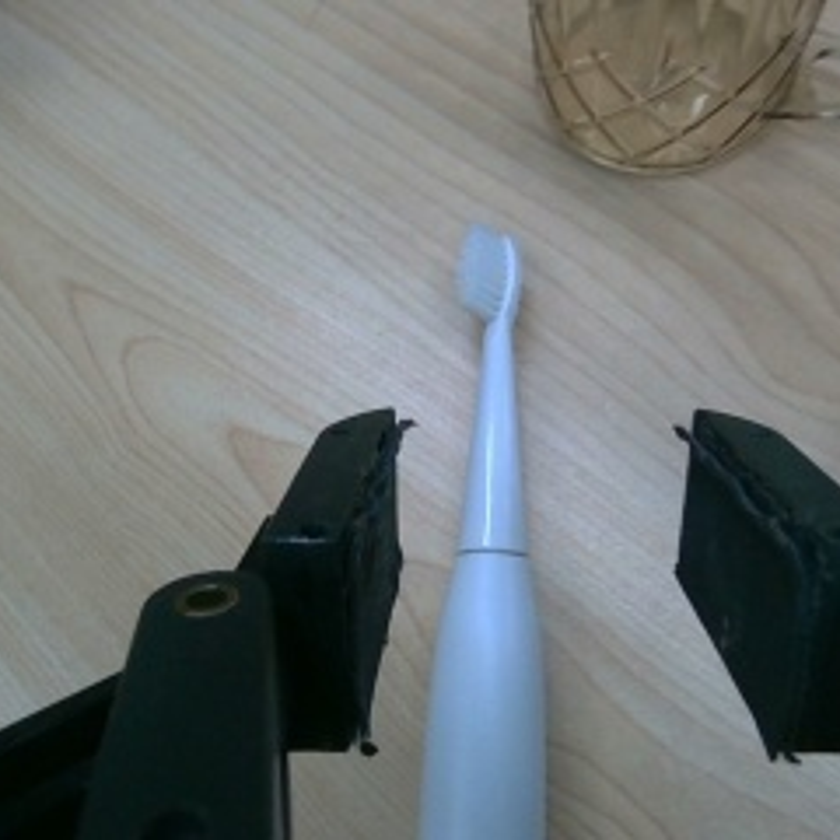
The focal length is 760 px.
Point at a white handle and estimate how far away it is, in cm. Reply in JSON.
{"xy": [488, 705], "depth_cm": 14.7}
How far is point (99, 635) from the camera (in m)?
0.181
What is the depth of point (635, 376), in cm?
19.1
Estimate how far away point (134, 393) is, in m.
0.204
